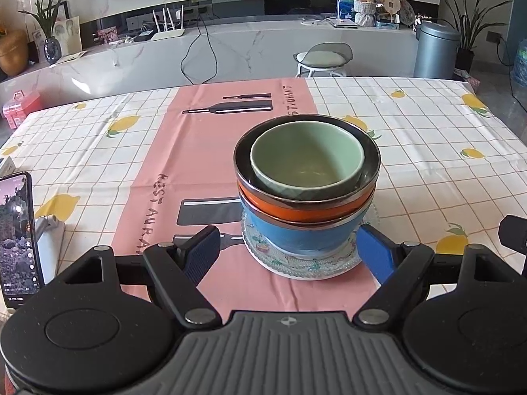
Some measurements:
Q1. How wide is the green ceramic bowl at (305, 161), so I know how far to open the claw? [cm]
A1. Best guess: 9.7 cm.

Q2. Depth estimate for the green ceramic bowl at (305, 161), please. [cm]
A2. 28.9 cm, roughly.

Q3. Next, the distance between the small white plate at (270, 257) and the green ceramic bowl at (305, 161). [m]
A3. Looks like 0.099 m.

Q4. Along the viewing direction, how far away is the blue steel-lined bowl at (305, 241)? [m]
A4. That's 0.239 m.

